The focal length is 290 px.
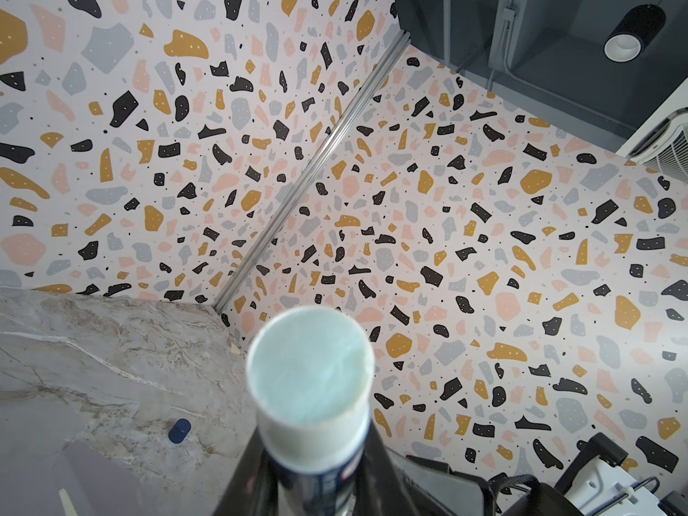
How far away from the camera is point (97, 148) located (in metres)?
0.457

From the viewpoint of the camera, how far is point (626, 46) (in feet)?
5.027

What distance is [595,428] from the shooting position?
24.05 inches

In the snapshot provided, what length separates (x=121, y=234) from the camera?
559mm

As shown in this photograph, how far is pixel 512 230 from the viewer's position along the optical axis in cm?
73.7

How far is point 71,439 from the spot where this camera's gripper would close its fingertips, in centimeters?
45.0

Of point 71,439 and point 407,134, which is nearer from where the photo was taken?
point 71,439

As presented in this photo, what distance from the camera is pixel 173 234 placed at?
0.653 meters

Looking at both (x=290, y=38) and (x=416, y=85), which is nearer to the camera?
(x=290, y=38)

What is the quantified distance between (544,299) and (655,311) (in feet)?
0.590

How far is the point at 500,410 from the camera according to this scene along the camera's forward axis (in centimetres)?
66.3

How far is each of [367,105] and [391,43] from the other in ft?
0.528

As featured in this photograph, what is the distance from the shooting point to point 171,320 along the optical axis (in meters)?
0.660

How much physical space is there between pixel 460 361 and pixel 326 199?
0.542 meters

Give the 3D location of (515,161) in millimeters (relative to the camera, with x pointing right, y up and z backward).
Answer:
(418, 220, -767)

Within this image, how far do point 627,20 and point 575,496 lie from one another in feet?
6.678

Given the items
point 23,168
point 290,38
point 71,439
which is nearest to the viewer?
point 71,439

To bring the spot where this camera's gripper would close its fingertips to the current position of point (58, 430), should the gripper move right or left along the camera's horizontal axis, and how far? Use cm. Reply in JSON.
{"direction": "left", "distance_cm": 35.8}

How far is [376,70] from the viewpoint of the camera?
0.865 m

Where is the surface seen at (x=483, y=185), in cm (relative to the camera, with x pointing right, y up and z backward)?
(34.7, 16.9, -77.5)

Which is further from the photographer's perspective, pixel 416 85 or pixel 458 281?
pixel 416 85

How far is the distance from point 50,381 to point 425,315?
72.8cm

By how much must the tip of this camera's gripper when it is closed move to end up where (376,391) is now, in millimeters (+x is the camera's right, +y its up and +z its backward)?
(87, -267, -646)

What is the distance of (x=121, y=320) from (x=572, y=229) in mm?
996

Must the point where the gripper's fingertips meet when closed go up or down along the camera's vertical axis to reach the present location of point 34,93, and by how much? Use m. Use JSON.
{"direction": "up", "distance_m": 0.267}

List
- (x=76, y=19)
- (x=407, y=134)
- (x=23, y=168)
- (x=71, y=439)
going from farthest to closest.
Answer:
1. (x=407, y=134)
2. (x=23, y=168)
3. (x=76, y=19)
4. (x=71, y=439)

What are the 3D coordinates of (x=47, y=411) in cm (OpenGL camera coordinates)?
(-39.1, -18.8, -33.7)
